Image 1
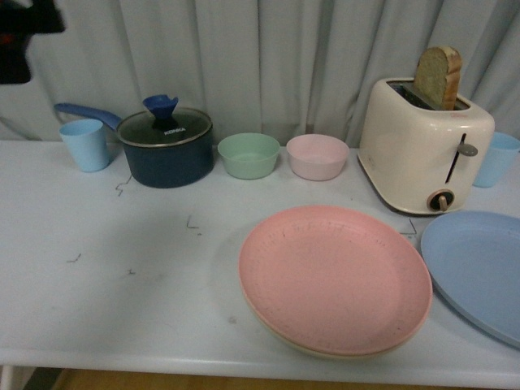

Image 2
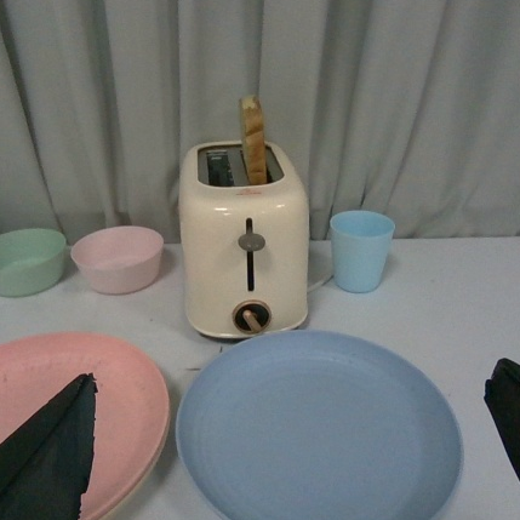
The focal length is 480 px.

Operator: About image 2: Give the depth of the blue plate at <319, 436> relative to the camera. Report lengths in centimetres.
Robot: 40.4
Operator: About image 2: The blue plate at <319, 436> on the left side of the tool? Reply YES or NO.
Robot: NO.
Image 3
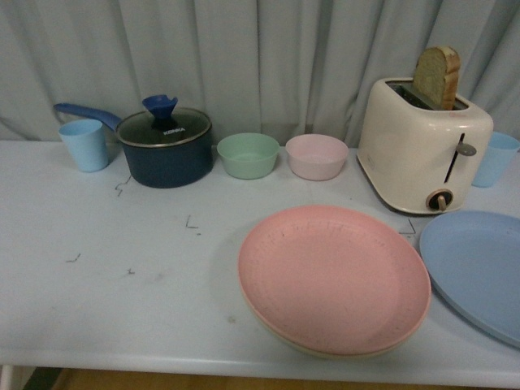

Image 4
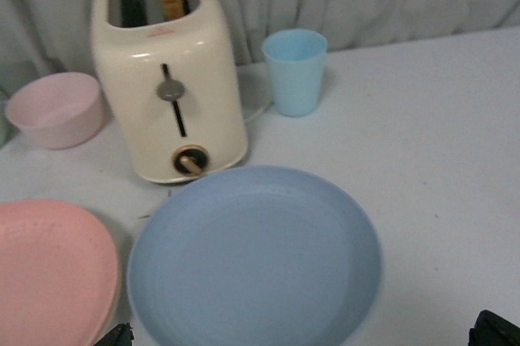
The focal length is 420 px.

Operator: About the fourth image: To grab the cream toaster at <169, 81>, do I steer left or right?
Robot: left
